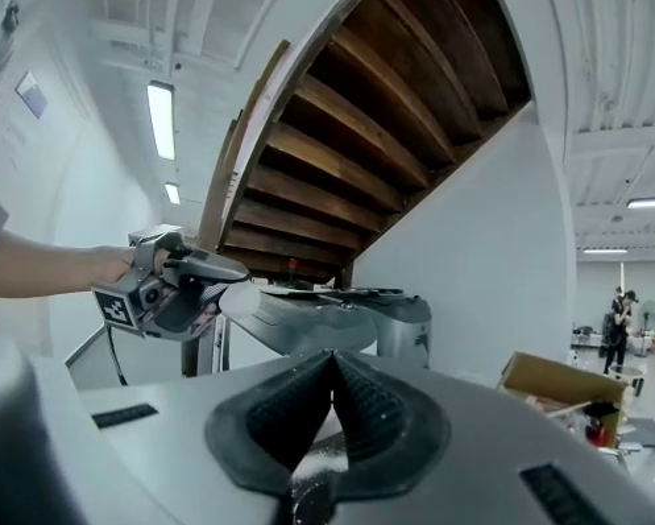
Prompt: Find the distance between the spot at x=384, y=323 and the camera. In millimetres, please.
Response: 1034 millimetres.

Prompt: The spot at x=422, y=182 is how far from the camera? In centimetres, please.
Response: 133.6 centimetres.

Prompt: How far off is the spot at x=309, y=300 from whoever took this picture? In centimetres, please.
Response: 66.7 centimetres.

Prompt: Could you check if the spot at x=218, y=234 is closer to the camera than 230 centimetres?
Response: Yes.

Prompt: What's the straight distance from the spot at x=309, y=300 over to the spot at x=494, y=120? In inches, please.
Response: 67.3 inches.

